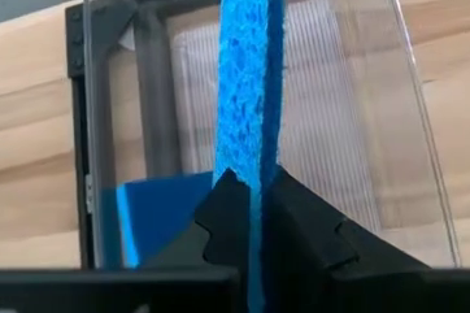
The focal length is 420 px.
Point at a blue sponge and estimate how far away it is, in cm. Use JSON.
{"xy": [251, 39], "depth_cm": 9.8}
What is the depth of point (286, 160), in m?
0.284
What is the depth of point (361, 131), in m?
0.275
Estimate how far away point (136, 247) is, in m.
0.207
